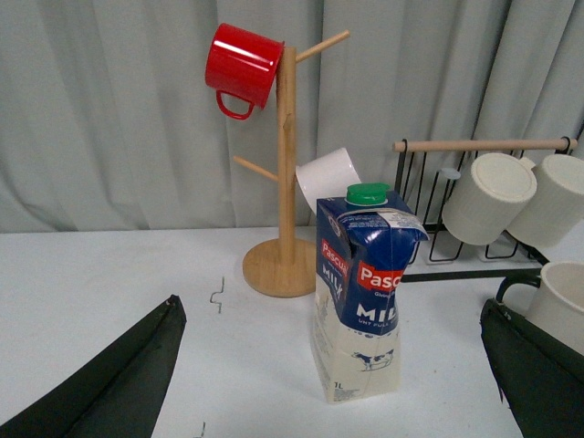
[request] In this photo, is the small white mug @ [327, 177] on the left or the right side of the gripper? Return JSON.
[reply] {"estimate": "right"}
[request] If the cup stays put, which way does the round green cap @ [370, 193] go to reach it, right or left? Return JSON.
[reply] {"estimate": "left"}
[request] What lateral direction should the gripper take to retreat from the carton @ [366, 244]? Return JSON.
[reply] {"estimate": "left"}
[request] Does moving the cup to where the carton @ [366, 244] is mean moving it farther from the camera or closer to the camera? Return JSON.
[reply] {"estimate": "closer"}
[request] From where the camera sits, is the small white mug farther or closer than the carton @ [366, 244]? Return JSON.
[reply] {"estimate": "farther"}
